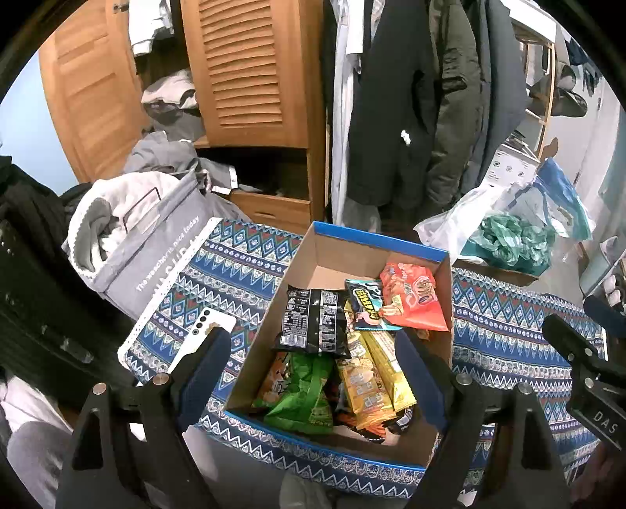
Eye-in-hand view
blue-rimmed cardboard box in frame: yes
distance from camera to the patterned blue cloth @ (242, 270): 18.5 in
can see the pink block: no
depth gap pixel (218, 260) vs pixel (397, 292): 7.4 in
